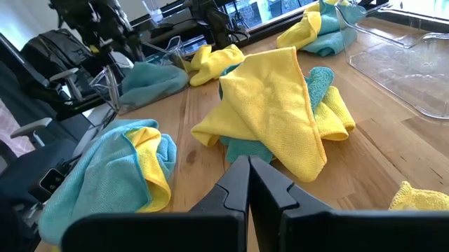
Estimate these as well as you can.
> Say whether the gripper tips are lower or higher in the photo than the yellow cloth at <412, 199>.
higher
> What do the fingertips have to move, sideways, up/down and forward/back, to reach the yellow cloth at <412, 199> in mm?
right: 141 mm, then down: 66 mm, then forward: 59 mm
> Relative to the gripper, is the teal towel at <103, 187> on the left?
yes
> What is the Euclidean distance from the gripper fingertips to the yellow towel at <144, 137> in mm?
289 mm
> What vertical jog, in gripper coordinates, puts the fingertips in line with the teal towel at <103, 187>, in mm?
down: 117 mm
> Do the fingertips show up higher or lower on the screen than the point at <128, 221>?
higher
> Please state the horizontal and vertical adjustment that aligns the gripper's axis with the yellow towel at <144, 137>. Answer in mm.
left: 146 mm, then down: 86 mm
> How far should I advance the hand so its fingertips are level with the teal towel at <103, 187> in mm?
145 mm
